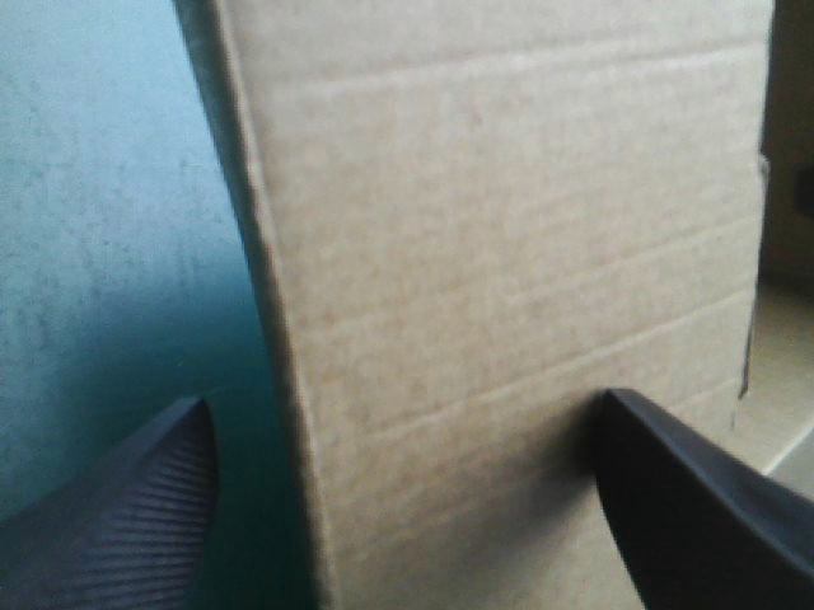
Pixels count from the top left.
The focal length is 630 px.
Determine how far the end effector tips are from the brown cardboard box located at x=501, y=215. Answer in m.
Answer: 0.049 metres.
